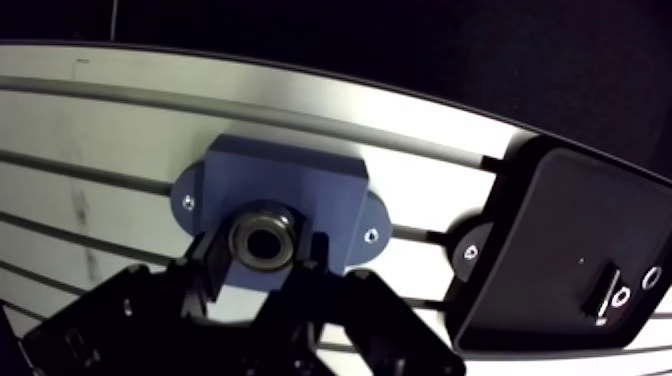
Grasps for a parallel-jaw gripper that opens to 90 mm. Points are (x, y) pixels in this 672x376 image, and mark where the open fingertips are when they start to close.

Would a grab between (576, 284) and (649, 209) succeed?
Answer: No

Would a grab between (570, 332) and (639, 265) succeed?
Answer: Yes

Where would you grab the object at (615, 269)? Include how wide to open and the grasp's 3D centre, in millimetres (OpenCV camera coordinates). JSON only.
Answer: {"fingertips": [[579, 296], [633, 295]], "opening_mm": 68, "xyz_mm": [215, 76, 234]}

